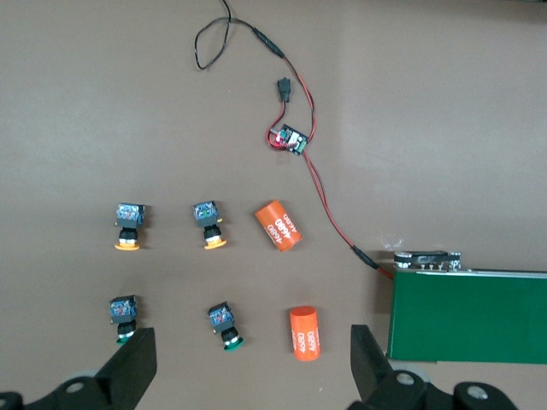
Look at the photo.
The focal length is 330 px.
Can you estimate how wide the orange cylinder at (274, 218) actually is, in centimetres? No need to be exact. Somewhere near 5 centimetres.
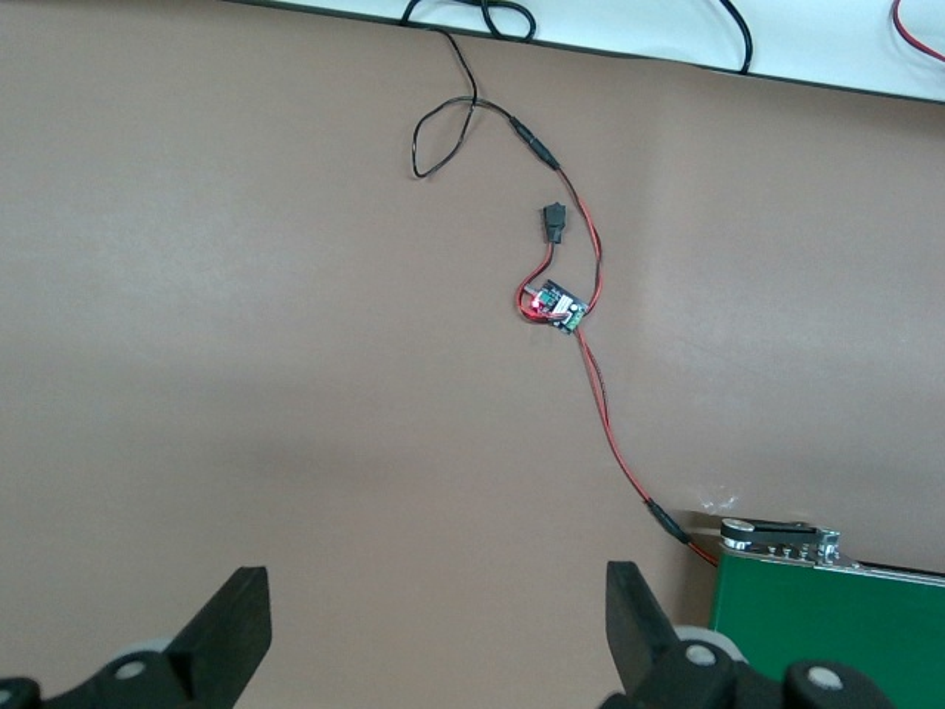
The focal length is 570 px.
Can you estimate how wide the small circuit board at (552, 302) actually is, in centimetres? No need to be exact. Somewhere near 4 centimetres.
